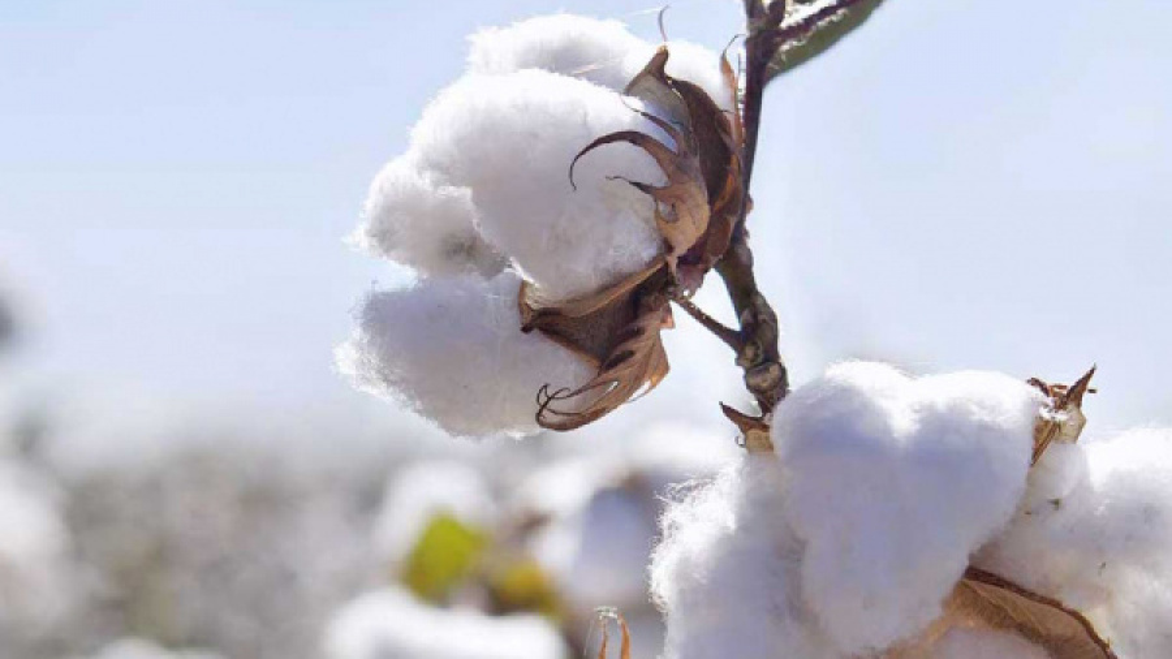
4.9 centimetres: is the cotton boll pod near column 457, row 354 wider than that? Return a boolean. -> false
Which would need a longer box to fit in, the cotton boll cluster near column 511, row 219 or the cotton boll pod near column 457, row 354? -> cotton boll cluster
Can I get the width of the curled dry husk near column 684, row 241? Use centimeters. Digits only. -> 2.8
